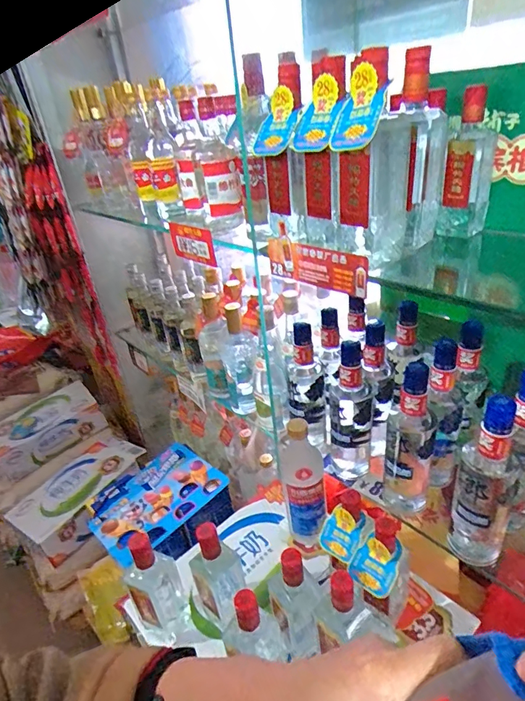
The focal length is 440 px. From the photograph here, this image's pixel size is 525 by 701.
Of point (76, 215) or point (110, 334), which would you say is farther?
point (110, 334)

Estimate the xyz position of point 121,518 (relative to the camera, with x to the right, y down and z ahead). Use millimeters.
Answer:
(-326, 387, 1006)

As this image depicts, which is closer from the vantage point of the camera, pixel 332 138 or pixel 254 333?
pixel 332 138

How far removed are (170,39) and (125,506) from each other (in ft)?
3.39

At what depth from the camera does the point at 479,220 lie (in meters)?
0.63

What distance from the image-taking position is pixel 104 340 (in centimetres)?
130.0

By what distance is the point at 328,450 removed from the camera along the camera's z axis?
822mm

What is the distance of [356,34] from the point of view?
0.67 meters

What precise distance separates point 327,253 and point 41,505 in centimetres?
110.7

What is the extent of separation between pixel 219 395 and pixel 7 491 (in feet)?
2.74

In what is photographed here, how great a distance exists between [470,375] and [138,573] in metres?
0.57

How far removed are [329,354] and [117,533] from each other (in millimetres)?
618

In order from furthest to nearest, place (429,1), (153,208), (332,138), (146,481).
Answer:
(146,481) > (153,208) > (429,1) > (332,138)

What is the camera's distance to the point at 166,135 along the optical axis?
2.883 ft

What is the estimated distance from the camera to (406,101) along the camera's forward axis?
0.55 metres

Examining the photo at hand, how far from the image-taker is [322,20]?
0.69 m

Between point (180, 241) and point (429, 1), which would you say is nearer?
point (429, 1)

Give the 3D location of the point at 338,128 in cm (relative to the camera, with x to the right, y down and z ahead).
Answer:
(8.8, -25.7, 50.5)

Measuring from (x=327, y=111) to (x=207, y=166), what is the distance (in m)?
0.27

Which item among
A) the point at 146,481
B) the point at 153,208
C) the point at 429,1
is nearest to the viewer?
the point at 429,1

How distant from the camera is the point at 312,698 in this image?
25.0cm

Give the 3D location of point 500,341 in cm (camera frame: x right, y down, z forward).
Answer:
(36.3, -1.4, 66.5)

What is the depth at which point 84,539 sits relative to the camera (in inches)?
47.05
